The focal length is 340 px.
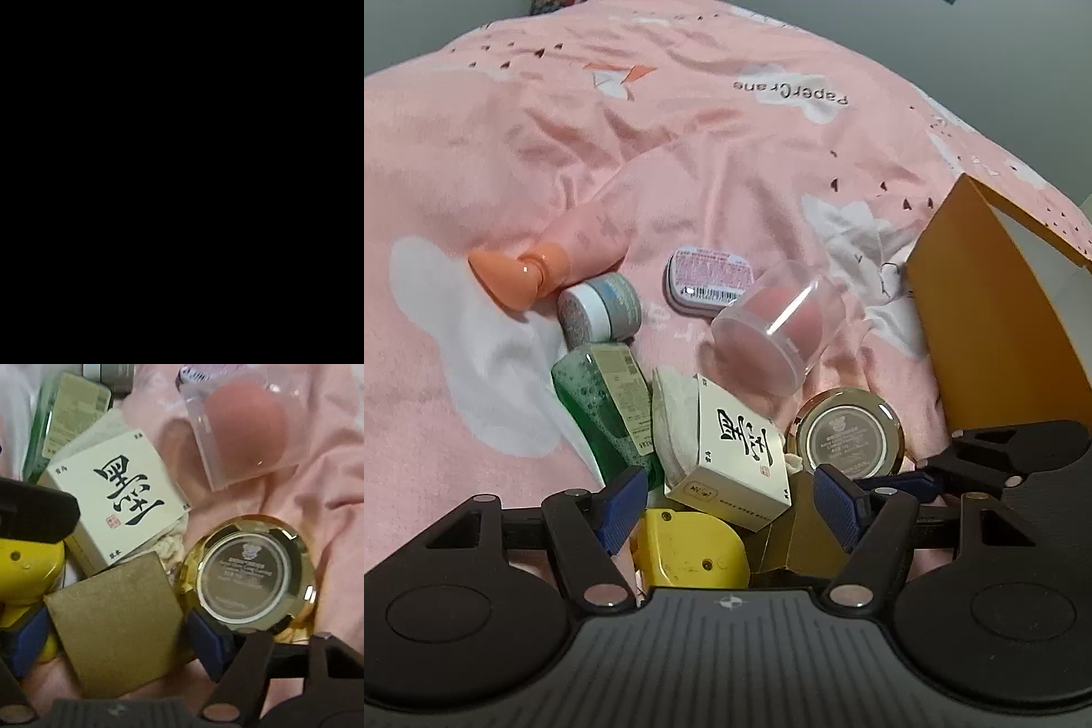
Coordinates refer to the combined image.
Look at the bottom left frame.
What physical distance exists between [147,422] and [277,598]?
12.9cm

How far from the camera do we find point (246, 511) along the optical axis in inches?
7.84

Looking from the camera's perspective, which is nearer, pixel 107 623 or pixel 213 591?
pixel 107 623

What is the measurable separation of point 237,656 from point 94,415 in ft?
0.560

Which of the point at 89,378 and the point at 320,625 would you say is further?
the point at 89,378

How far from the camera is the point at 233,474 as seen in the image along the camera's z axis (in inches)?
6.85

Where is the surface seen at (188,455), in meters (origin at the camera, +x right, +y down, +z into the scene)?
(0.005, -0.053, 0.204)

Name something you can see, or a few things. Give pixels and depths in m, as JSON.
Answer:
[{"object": "gold compact", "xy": [254, 575], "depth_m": 0.176}, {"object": "pink sponge", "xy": [244, 428], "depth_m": 0.166}, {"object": "green bottle", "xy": [67, 416], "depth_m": 0.188}, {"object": "gold-brown box", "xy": [118, 626], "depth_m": 0.151}]

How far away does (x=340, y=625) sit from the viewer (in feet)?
0.547

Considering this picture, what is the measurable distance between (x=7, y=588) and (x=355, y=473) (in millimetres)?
208

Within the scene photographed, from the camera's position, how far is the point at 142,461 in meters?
0.184

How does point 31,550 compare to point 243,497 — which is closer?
point 31,550

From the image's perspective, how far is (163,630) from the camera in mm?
157

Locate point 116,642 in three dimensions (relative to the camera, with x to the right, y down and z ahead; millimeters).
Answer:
(-28, 43, 149)

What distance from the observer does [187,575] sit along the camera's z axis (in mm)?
189

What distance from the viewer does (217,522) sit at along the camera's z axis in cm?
19.8

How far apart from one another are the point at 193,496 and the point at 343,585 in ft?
0.327

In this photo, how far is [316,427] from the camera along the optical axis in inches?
7.63
